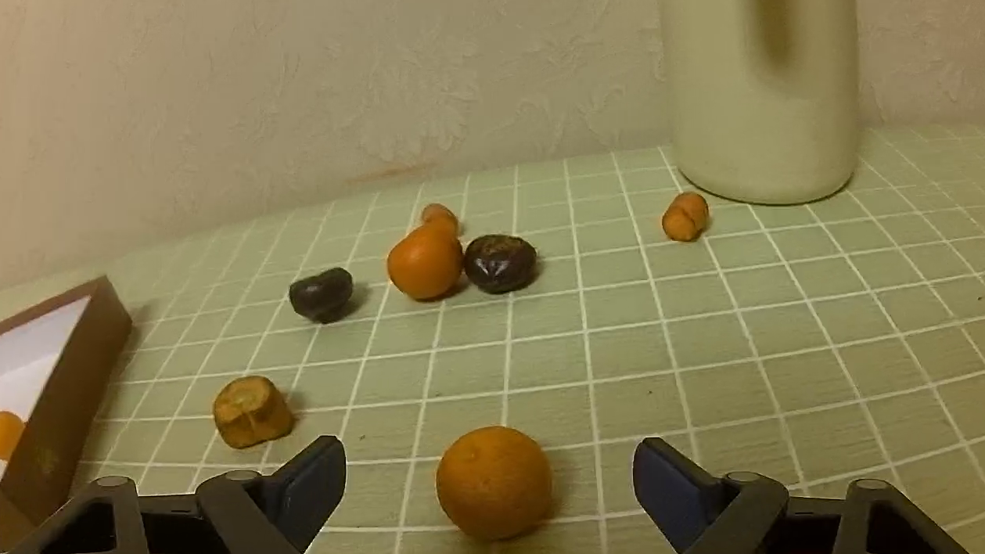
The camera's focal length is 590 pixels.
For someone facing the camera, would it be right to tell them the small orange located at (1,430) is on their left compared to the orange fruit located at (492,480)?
No
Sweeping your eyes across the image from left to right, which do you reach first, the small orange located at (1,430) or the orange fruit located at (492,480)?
The small orange
